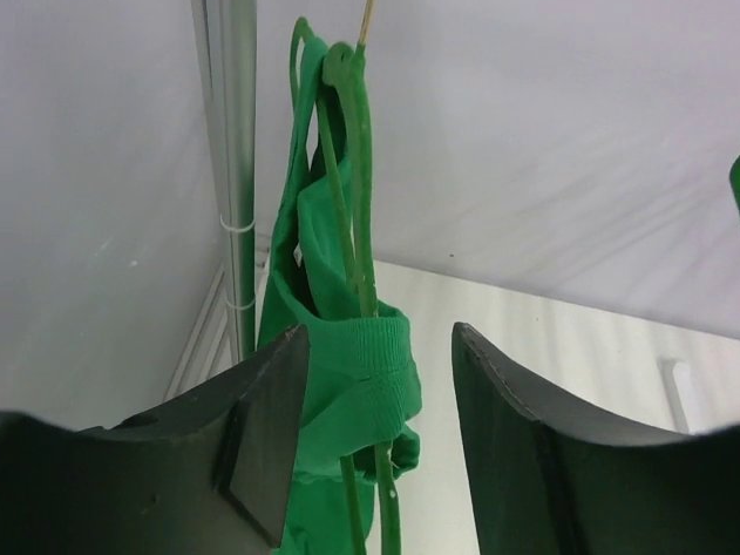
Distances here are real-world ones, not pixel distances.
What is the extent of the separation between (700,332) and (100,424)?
89.5cm

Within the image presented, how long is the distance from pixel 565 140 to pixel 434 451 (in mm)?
411

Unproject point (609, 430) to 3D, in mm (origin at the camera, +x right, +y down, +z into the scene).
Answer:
(35, 22, 66)

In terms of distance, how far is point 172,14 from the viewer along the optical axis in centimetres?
40.4

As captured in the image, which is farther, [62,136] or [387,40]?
[387,40]

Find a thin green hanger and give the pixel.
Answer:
[362, 170]

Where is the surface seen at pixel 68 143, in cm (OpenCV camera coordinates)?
(-20.1, -8.9, 30.4)

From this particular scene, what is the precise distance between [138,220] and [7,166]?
0.173m

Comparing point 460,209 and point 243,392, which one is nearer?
point 243,392

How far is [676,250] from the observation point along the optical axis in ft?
2.097

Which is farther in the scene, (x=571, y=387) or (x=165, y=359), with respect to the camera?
(x=571, y=387)

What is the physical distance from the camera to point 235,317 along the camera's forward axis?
37.7 centimetres

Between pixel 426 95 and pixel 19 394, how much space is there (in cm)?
45.6

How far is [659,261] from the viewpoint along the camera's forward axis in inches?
26.03

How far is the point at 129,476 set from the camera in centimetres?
5.0

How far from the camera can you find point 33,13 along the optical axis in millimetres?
251

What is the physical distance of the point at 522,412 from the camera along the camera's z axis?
0.078 metres

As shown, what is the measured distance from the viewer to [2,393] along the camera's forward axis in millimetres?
296
